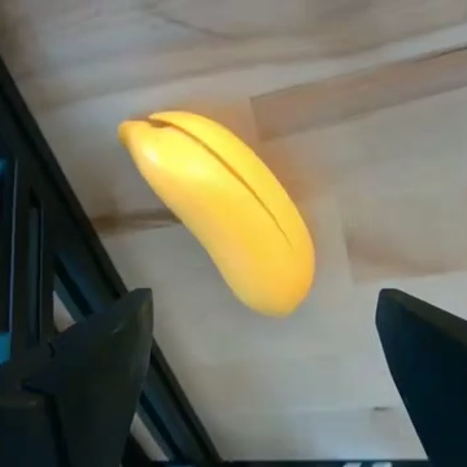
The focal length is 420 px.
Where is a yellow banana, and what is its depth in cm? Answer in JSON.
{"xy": [223, 227], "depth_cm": 14.1}
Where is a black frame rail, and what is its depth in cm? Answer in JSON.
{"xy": [13, 195], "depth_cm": 14.7}
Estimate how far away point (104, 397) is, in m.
0.074
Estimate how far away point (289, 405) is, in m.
0.239
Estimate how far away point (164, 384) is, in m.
0.231
